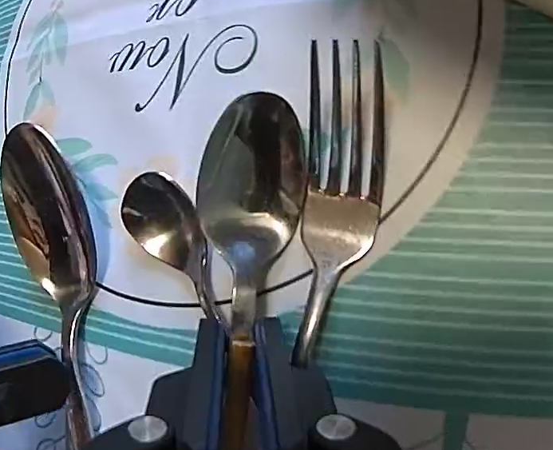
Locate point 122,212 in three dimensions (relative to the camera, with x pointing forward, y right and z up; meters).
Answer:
(0.141, -0.046, 0.004)

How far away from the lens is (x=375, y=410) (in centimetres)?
11.4

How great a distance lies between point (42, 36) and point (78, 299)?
11.5 cm

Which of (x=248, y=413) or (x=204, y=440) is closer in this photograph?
(x=204, y=440)

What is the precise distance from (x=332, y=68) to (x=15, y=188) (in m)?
0.108

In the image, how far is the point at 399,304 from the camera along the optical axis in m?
0.115

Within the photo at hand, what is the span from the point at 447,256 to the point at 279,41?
76 millimetres

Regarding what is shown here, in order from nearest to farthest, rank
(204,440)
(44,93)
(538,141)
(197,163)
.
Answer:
(204,440) < (538,141) < (197,163) < (44,93)

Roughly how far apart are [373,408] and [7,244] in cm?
15.0

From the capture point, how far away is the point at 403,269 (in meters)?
0.116

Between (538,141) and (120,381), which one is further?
(120,381)

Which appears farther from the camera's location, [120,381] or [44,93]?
[44,93]

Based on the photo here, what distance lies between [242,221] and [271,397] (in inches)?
1.88

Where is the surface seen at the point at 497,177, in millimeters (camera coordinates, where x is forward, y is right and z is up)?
(109, 53, 11)

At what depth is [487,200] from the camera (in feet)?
0.359

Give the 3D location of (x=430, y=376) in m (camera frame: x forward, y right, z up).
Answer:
(0.110, 0.037, -0.037)

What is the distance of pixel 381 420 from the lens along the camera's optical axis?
11.4 cm

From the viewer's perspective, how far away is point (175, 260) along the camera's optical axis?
13.5 cm

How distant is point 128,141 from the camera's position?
6.01 inches

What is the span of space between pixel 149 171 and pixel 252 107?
3.7cm

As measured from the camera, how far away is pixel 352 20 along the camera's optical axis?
0.127 meters

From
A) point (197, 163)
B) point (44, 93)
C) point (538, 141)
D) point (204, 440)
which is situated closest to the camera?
point (204, 440)

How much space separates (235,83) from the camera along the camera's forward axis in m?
0.139
